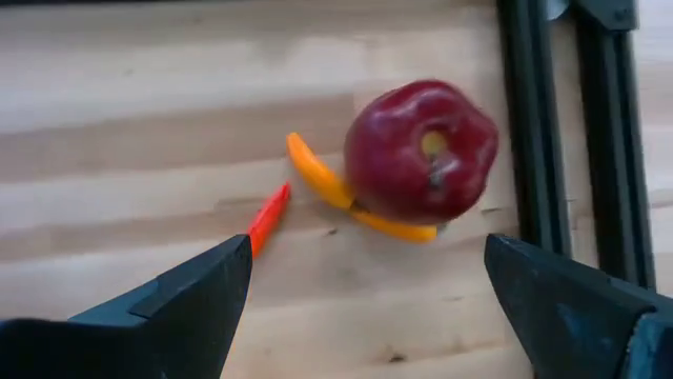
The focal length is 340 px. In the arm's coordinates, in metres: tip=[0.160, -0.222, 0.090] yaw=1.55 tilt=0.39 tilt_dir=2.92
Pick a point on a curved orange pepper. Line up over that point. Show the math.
Curved orange pepper: pixel (335, 192)
Going straight down, the gripper lands at: (347, 225)
Gap right in the image ≈ -0.007 m
Gap up in the image ≈ 0.020 m
Image right, in the arm's axes = (cos(yaw), sin(yaw)) = (cos(1.55), sin(1.55)) = (0.021, 1.000)
Image up, in the arm's axes = (-sin(yaw), cos(yaw)) = (-1.000, 0.021)
Move = gap right * image right + gap up * image up = -0.007 * (0.021, 1.000) + 0.020 * (-1.000, 0.021) = (-0.020, -0.007) m
Target = tip + move = (0.160, -0.222) + (-0.020, -0.007) = (0.140, -0.229) m
Distance to move = sqrt((-0.020)^2 + (-0.007)^2) = 0.021 m
Lined up before the move (within 0.02 m)? 0.021 >= 0.02, so no
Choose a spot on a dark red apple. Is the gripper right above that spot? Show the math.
Dark red apple: pixel (422, 150)
Going straight down, the gripper lands at: (347, 225)
Gap right in the image ≈ 0.023 m
Gap up in the image ≈ 0.035 m
Image right, in the arm's axes = (cos(yaw), sin(yaw)) = (cos(1.55), sin(1.55)) = (0.021, 1.000)
Image up, in the arm's axes = (-sin(yaw), cos(yaw)) = (-1.000, 0.021)
Move = gap right * image right + gap up * image up = 0.023 * (0.021, 1.000) + 0.035 * (-1.000, 0.021) = (-0.035, 0.024) m
Target = tip + move = (0.160, -0.222) + (-0.035, 0.024) = (0.125, -0.198) m
Distance to move = sqrt((-0.035)^2 + 0.024^2) = 0.042 m
Lined up (within 0.02 m)? 0.042 >= 0.02, so no
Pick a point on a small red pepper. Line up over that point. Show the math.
Small red pepper: pixel (267, 219)
Going straight down, the gripper lands at: (347, 225)
Gap right in the image ≈ -0.047 m
Gap up in the image ≈ 0.004 m
Image right, in the arm's axes = (cos(yaw), sin(yaw)) = (cos(1.55), sin(1.55)) = (0.021, 1.000)
Image up, in the arm's axes = (-sin(yaw), cos(yaw)) = (-1.000, 0.021)
Move = gap right * image right + gap up * image up = -0.047 * (0.021, 1.000) + 0.004 * (-1.000, 0.021) = (-0.005, -0.047) m
Target = tip + move = (0.160, -0.222) + (-0.005, -0.047) = (0.155, -0.269) m
Distance to move = sqrt((-0.005)^2 + (-0.047)^2) = 0.047 m
Lined up before the move (within 0.02 m)? 0.047 >= 0.02, so no
